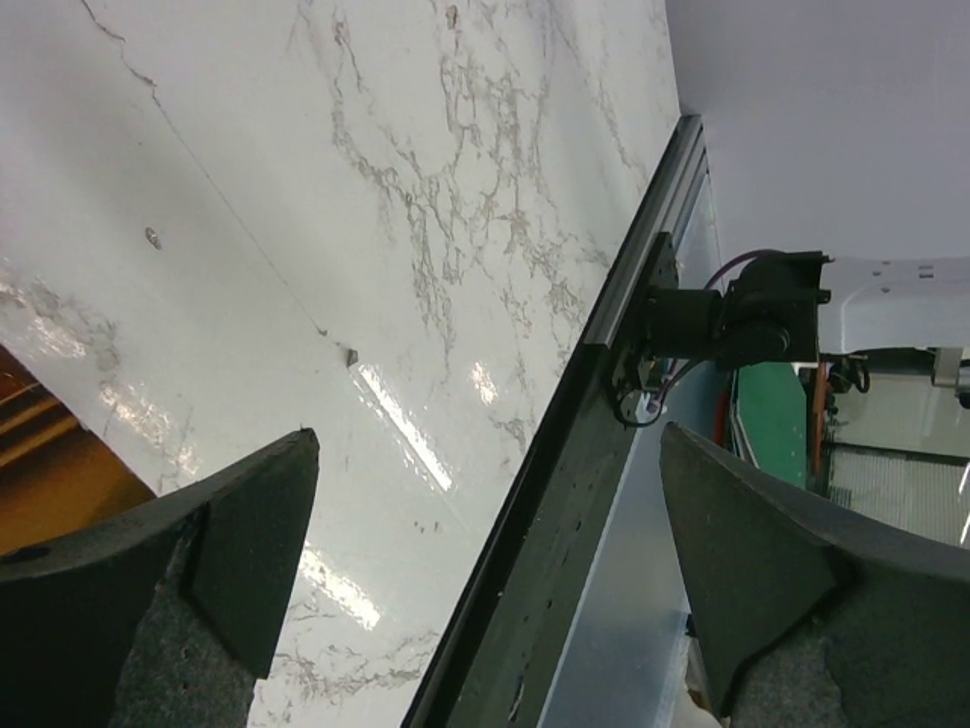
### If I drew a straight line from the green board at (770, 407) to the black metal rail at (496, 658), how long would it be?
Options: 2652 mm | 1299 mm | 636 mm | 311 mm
636 mm

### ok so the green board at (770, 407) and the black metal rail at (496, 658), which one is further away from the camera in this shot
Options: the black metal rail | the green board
the green board

